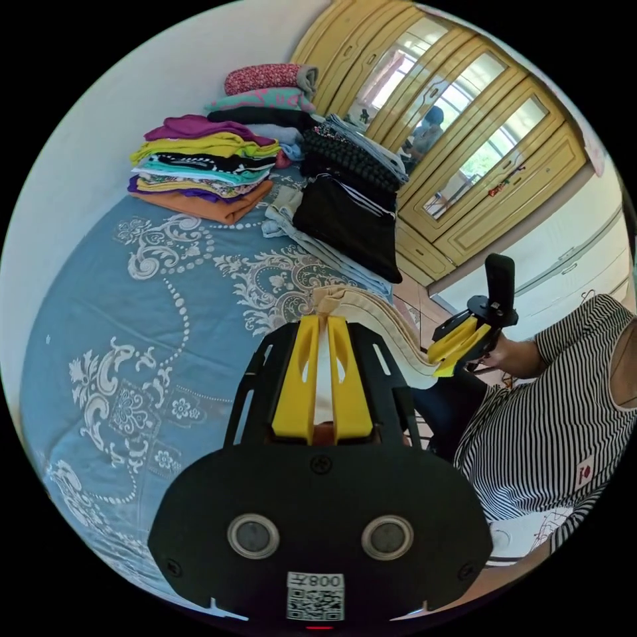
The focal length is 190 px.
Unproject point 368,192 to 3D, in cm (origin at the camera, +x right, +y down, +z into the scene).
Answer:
(23.4, -67.3, 79.0)

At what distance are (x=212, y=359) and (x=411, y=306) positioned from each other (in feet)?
6.892

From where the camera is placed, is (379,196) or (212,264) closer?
(212,264)

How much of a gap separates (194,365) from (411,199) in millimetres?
2027

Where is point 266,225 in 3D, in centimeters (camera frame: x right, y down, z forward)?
(-19.9, -35.6, 59.1)

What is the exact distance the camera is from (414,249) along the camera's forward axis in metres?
1.828

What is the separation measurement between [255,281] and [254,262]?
74 millimetres

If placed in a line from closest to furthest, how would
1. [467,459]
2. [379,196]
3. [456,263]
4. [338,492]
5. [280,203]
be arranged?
[338,492], [467,459], [280,203], [379,196], [456,263]

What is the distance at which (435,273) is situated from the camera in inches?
80.83

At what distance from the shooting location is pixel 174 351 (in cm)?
38.5

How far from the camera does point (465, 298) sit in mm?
2103

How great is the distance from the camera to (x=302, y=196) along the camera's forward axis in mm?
638

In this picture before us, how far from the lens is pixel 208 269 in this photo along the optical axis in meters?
0.495

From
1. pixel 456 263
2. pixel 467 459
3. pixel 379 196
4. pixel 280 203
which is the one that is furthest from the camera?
pixel 456 263

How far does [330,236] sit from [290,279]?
19.5 centimetres

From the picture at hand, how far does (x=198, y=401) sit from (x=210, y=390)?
0.040m

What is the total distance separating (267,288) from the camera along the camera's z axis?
0.547 m

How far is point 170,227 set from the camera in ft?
1.586

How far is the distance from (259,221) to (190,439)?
74.3 cm

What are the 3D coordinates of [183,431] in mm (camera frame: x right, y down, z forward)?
(-330, 251, 326)

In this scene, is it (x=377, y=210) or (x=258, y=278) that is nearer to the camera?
(x=258, y=278)

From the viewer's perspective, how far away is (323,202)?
598 millimetres

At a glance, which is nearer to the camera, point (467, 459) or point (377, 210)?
point (467, 459)
